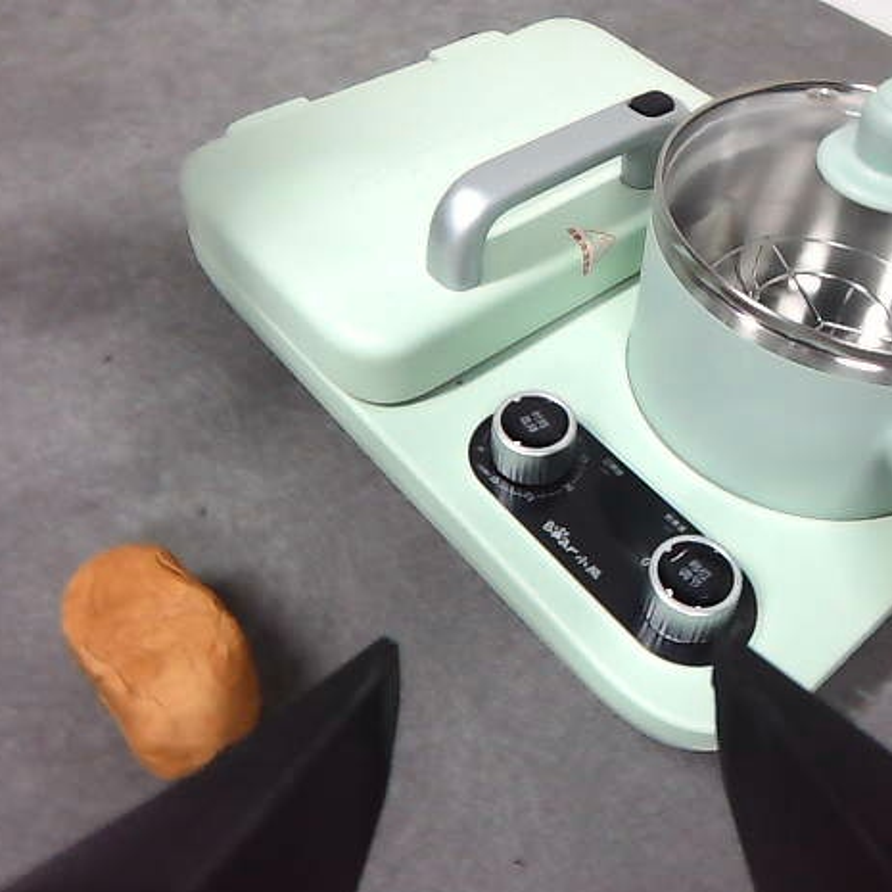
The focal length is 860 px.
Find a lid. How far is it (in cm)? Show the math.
Location: (877, 187)
Opposite edges: (869, 378), (881, 86)
Apparent size = sqrt((881 - 869)^2 + (378 - 86)^2) = 292 px
Physical size ≈ 9.7 cm
Depth = focal length * physical size / apparent size = 860 * 9.7 / 292 = 28.6 cm
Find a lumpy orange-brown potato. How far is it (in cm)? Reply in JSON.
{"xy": [162, 651], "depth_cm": 29.8}
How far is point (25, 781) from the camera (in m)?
0.313
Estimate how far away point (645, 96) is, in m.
0.381
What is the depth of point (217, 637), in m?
0.305
